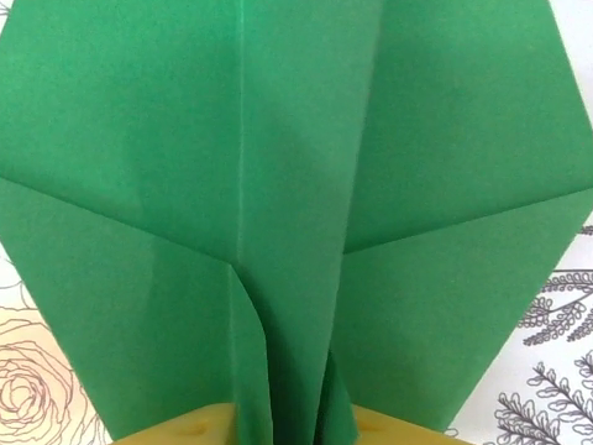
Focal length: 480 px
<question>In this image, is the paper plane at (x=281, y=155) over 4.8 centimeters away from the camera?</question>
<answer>yes</answer>
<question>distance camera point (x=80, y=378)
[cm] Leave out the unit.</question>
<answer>8.8</answer>
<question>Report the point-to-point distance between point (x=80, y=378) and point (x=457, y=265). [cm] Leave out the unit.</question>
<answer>7.6</answer>
